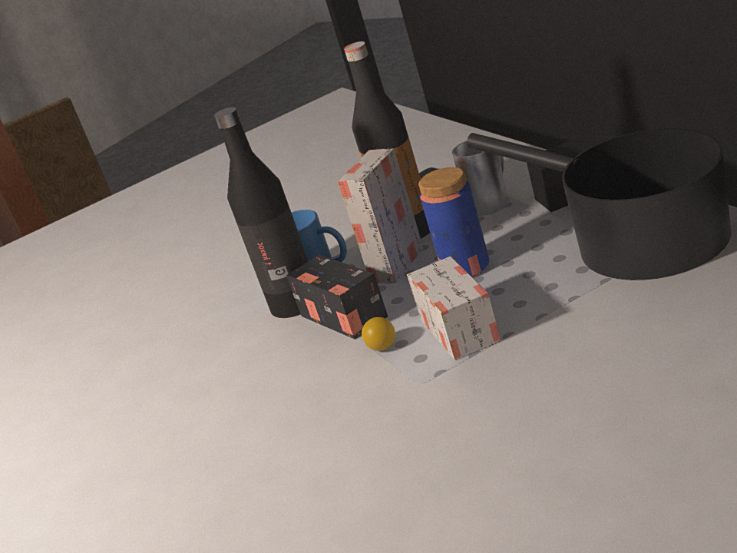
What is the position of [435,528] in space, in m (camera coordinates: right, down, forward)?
(0.066, 0.249, 1.068)

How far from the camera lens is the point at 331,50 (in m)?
5.646

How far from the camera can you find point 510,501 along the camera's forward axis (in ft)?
3.515

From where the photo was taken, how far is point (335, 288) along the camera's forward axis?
1.414 meters

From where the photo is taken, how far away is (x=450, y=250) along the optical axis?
1.457 meters

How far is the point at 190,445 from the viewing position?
132.0 cm

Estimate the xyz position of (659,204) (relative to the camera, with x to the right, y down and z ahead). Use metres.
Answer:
(0.348, -0.086, 1.294)

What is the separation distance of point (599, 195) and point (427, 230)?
274mm

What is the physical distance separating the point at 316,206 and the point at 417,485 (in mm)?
800

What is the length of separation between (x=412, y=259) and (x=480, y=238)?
13.7 centimetres

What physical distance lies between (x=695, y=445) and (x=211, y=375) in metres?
0.656

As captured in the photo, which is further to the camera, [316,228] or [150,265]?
[150,265]

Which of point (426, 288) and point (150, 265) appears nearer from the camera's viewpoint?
point (426, 288)

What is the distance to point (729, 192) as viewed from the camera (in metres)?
1.749

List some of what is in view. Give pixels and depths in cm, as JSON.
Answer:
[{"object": "mug", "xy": [483, 177], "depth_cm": 160.4}, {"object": "ball", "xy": [378, 333], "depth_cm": 135.7}]

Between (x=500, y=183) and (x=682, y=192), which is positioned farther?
(x=500, y=183)

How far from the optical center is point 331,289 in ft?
4.645

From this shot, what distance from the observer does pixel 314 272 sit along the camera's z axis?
1.472 m
